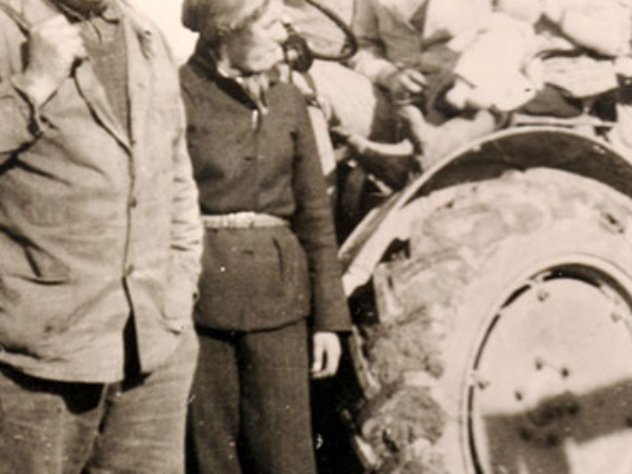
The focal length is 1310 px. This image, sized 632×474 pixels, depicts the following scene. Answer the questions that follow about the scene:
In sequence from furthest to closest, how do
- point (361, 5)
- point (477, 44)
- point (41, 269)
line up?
point (361, 5) → point (477, 44) → point (41, 269)

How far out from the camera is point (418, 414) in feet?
12.3

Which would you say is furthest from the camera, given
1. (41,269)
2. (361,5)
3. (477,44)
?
(361,5)

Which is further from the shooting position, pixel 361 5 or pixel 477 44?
pixel 361 5

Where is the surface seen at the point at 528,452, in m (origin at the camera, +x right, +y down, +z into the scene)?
(0.66, 0.67, 4.03)

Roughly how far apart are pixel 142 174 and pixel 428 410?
3.48 feet

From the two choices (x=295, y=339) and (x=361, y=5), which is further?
(x=361, y=5)

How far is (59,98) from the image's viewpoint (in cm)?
336

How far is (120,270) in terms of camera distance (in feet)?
11.3

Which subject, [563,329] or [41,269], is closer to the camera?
[41,269]

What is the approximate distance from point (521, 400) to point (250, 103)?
1.23 meters

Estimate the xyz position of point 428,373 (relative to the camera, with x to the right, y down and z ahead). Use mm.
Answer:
(325, 394, 3760)

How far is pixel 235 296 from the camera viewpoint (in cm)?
370

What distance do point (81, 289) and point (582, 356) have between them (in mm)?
1645

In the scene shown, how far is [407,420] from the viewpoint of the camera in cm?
375

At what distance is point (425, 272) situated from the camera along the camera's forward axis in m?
3.79

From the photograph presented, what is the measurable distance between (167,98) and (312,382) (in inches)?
40.4

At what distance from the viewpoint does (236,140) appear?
373 centimetres

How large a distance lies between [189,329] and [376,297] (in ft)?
1.83

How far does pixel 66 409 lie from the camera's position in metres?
3.46

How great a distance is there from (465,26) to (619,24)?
22.6 inches

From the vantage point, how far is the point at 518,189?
4.00 meters

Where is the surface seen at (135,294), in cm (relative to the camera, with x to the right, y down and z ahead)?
(-47, 15, 347)
